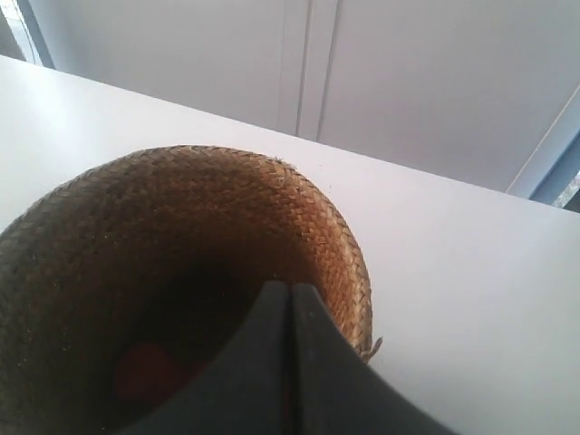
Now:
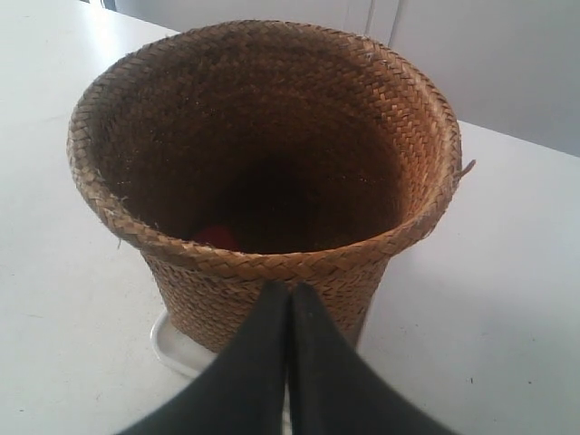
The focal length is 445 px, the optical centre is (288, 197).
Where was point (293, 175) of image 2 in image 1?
[224, 272]
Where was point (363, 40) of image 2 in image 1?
[275, 164]
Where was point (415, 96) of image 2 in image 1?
[328, 230]
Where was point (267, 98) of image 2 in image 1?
[185, 213]
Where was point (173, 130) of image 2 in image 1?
[82, 272]
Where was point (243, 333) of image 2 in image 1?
on the gripper
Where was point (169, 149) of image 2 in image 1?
[80, 290]
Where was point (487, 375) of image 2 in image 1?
out of view
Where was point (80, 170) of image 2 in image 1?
out of view
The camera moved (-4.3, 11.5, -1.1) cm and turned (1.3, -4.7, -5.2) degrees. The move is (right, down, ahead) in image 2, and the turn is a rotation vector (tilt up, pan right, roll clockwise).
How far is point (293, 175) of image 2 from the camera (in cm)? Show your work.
Match in image 1: (224, 272)
Lens distortion: small
With the camera's turn undone = (224, 272) rotated by (-1.3, 4.7, 5.2) degrees = (254, 277)
Shift in y = 277 - 175 = 102 px
Pixels from centre = 277 - 197 = 80 px
Depth = (focal length · move down - pixels from centre · move ahead) / shift = (445 · 11.5 - 80 · (-1.1)) / 102 = (5117.5 - (-88)) / 102 = 5205.5 / 102 = 51.0 cm
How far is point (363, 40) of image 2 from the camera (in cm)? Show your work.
Match in image 1: (275, 164)
Lens distortion: small
With the camera's turn undone = (275, 164) rotated by (-1.3, 4.7, 5.2) degrees = (314, 175)
Shift in y = 175 - 40 = 135 px
Pixels from centre = 175 - 197 = -22 px
Depth = (focal length · move down - pixels from centre · move ahead) / shift = (445 · 11.5 - (-22) · (-1.1)) / 135 = (5117.5 - 24.2) / 135 = 5093.3 / 135 = 37.7 cm
